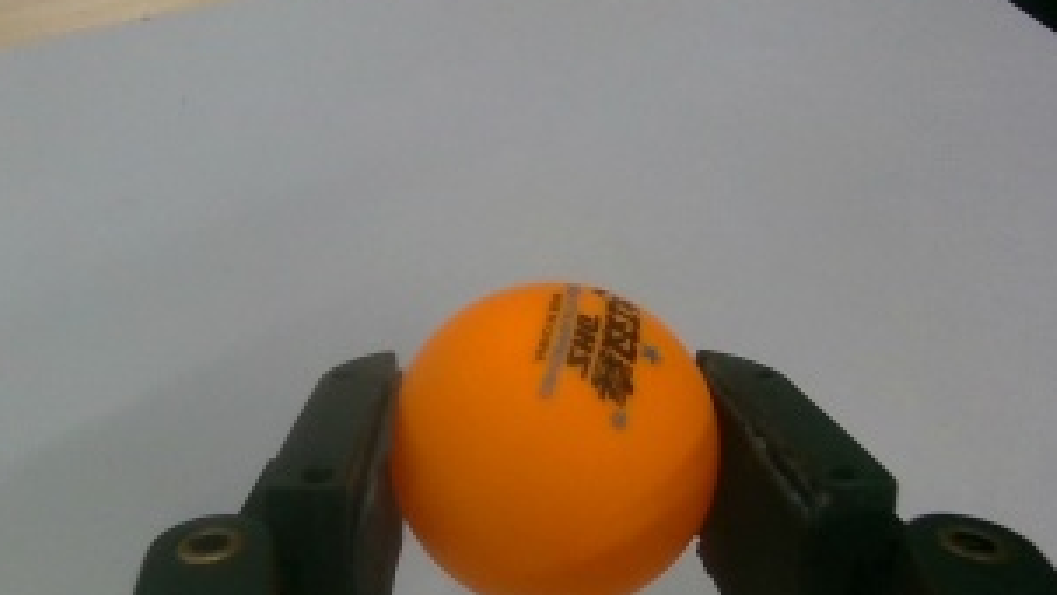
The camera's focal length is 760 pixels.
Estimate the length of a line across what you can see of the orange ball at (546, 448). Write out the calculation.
True size ≈ 3.4 cm
Edge pixels: (393, 448), (719, 448)
Apparent size = 719 - 393 = 326 px
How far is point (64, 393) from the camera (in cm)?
18.7
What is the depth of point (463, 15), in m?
0.300
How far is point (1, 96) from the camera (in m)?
0.234
